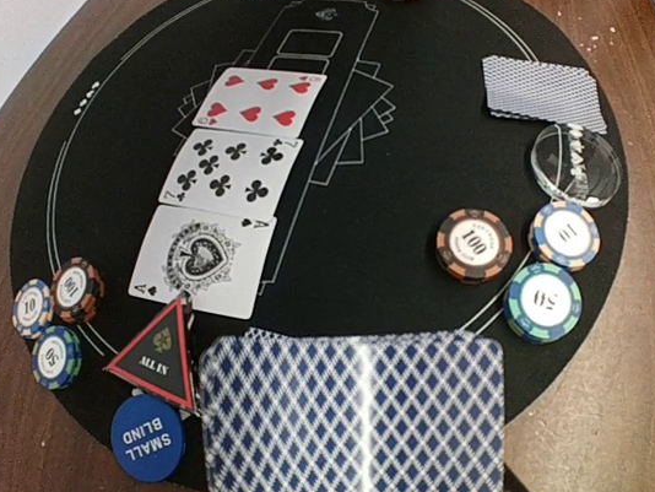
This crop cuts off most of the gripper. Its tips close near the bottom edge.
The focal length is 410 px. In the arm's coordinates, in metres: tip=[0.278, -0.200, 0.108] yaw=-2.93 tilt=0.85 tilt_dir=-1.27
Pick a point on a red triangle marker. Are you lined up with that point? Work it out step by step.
Red triangle marker: at (153, 362)
Where the gripper would land if lowered straight down: (372, 472)
Offset right in the image: about -0.123 m
Offset up in the image: about 0.039 m
Image right, in the arm's axes = (cos(yaw), sin(yaw)) = (cos(-2.93), sin(-2.93)) = (-0.978, -0.210)
Image up, in the arm's axes = (-sin(yaw), cos(yaw)) = (0.210, -0.978)
Move = offset right * image right + offset up * image up = -0.123 * (-0.978, -0.210) + 0.039 * (0.210, -0.978) = (0.128, -0.012) m
Goal = tip + move = (0.278, -0.200) + (0.128, -0.012) = (0.406, -0.212) m
Distance to move = sqrt(0.128^2 + (-0.012)^2) = 0.129 m
Lined up (within 0.02 m)? 0.129 >= 0.02, so no
